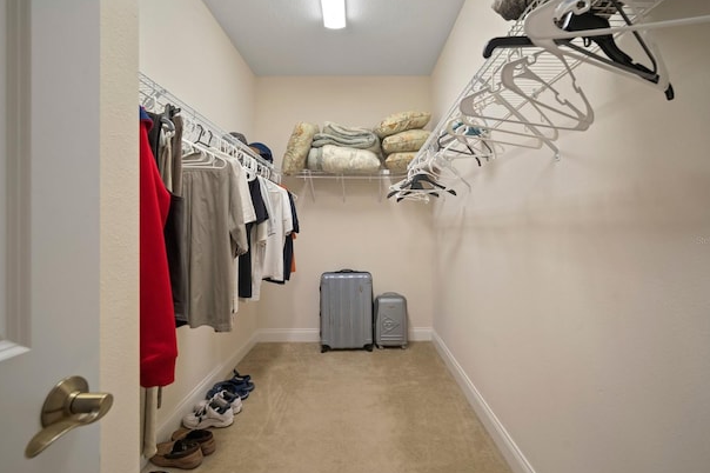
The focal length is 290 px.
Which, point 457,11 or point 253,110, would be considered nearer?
point 457,11

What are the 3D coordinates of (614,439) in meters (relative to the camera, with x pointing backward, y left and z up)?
(-0.84, -0.76, -0.60)

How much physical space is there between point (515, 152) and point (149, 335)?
162 centimetres

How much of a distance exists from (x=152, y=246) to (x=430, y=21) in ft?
8.20

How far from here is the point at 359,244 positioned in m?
3.07

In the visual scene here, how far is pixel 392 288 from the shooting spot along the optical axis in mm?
3058

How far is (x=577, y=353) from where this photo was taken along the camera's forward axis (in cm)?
98

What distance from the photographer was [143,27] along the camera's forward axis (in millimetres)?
1468

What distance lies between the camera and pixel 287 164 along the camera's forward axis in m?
2.72

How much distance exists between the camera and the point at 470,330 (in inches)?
77.1

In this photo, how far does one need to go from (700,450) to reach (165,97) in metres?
2.16

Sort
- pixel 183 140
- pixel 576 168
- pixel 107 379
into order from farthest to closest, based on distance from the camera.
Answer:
pixel 183 140 > pixel 576 168 > pixel 107 379

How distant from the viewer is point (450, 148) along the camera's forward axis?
1.60m

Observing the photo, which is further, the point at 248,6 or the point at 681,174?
the point at 248,6

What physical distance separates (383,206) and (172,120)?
216 centimetres

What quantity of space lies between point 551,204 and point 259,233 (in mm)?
1475

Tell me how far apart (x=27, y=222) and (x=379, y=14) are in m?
2.52

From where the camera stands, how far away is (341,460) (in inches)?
57.3

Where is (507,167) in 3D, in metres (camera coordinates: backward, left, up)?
(-1.47, -0.77, 0.34)

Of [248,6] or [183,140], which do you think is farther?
[248,6]

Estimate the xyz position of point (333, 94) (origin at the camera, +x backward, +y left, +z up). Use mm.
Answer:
(-3065, 220, 1461)

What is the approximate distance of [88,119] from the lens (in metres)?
0.45

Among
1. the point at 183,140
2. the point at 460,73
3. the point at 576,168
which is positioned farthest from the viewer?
the point at 460,73
